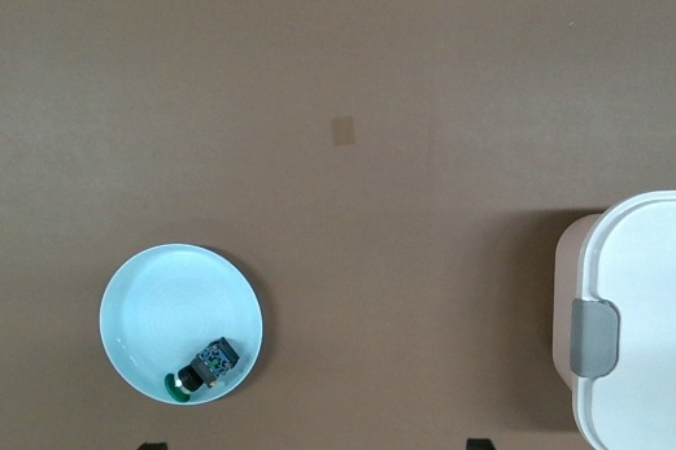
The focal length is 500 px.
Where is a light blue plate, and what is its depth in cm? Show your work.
Location: (177, 297)
Edge pixels: (100, 324), (261, 324)
Size in pixels = 261 − 100 = 161 px
True size ≈ 18.5 cm
Depth = focal length × true size / size in pixels = 500 × 18.5 / 161 = 57.5 cm
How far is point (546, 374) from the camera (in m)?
0.568
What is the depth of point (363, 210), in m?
0.555
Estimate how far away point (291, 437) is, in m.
0.591
